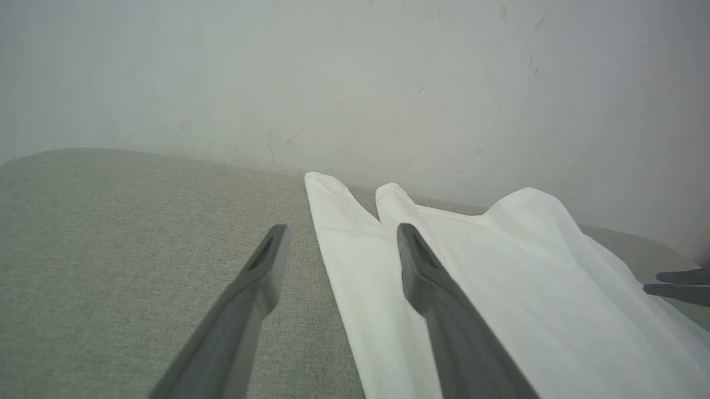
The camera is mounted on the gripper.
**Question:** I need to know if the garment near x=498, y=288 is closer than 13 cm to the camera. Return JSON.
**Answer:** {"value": false}

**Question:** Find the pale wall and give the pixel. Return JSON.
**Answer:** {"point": [355, 82]}

